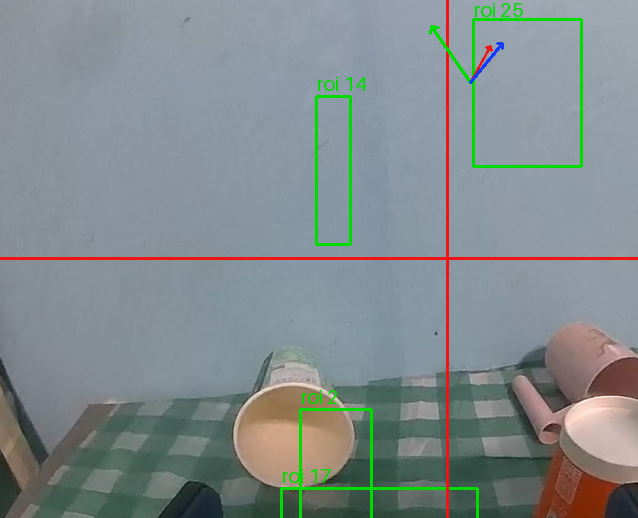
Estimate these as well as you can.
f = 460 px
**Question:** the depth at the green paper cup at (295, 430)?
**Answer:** 0.349m.

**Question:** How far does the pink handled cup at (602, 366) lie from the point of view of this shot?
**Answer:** The camera is 0.295m from the pink handled cup at (602, 366).

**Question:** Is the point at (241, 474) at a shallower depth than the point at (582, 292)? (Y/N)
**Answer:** Y.

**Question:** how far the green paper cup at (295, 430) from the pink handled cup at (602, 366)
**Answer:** Close to 0.249m.

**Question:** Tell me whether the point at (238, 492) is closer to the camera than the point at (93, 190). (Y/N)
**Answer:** Y.

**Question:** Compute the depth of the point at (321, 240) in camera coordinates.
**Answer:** Somewhere near 0.431m.

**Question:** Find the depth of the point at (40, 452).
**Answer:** It's about 0.506m away.

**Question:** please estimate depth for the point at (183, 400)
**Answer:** Looks like 0.468m.

